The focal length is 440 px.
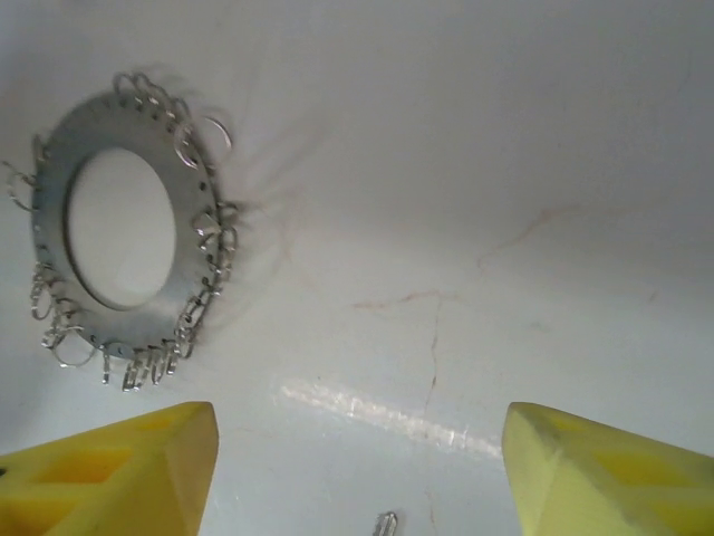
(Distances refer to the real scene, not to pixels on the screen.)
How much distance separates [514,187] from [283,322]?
0.112 meters

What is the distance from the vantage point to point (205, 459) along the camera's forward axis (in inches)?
3.50

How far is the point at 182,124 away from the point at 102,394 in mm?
161

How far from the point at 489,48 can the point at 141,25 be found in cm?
17.3

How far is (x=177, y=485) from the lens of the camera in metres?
0.076

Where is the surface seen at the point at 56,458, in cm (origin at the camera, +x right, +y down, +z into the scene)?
(-4.7, 3.0, 6.8)

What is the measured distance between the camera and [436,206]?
166mm

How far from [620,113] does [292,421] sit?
17.6 centimetres

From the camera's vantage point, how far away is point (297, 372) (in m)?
0.197

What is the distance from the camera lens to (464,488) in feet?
0.558

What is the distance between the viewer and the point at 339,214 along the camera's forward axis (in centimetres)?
18.2

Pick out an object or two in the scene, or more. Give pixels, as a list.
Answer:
- keyring (112, 123)

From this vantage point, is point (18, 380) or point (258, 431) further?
point (18, 380)

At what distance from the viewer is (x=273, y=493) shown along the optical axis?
20.8 centimetres

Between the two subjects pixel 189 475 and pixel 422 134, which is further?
pixel 422 134

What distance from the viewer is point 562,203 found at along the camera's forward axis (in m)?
0.148

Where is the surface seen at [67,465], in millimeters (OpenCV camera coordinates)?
(-46, 31, 69)

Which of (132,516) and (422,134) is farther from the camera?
(422,134)
